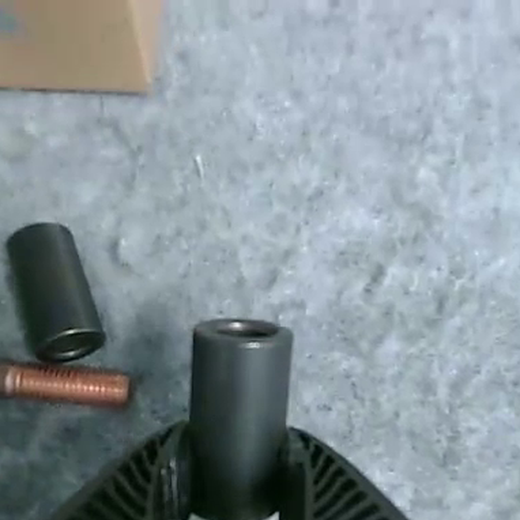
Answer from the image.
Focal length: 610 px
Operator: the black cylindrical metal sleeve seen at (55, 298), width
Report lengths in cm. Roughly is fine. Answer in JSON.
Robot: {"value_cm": 2}
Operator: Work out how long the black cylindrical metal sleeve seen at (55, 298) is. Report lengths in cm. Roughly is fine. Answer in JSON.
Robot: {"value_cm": 4}
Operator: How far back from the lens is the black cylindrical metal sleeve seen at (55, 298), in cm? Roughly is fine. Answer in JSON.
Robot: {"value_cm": 16}
